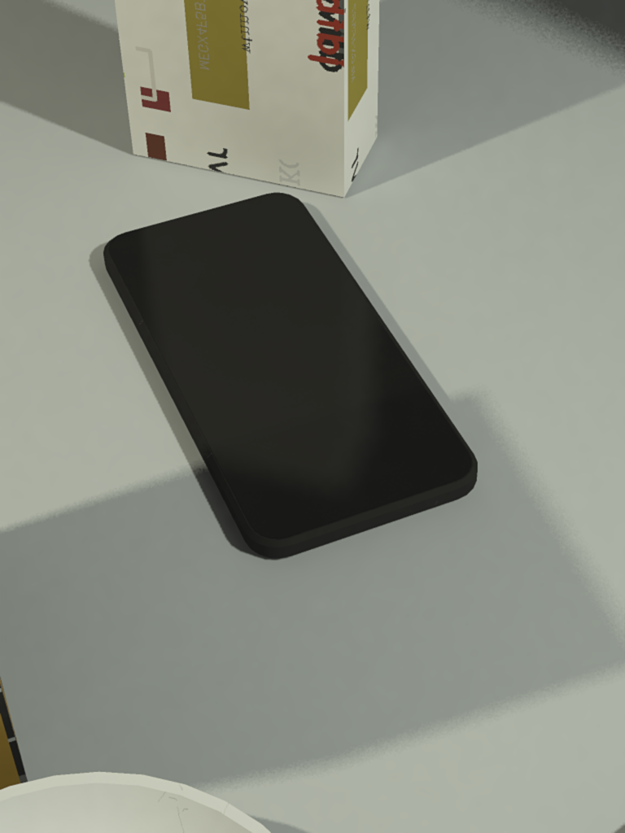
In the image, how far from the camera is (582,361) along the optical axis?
19.76 inches

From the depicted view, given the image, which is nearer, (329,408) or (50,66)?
(329,408)

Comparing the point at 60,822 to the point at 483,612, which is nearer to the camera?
the point at 60,822

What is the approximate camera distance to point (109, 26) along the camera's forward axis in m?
0.649

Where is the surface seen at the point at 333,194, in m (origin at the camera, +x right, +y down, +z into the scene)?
(0.008, -0.082, 0.564)

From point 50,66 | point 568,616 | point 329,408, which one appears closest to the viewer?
point 568,616

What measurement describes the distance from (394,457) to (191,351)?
0.262 ft

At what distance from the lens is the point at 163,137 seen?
57.3 centimetres

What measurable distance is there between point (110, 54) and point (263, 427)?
0.234m

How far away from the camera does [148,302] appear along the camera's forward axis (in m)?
0.513

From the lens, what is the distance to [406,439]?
0.467 meters

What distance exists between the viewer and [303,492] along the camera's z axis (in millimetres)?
453

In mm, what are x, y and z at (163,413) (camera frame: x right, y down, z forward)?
(-48, -1, 488)

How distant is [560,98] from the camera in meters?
0.606

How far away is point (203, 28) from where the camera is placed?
53.2 cm

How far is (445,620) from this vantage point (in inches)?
16.93

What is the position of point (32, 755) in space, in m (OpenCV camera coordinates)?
(-0.074, 0.089, 0.402)

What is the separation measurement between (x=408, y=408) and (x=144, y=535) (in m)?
0.091

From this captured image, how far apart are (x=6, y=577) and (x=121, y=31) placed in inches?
8.33

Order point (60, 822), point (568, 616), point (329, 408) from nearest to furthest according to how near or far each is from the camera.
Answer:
point (60, 822) → point (568, 616) → point (329, 408)

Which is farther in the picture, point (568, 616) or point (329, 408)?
point (329, 408)

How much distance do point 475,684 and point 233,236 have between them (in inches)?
7.74

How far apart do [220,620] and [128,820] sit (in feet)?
0.255
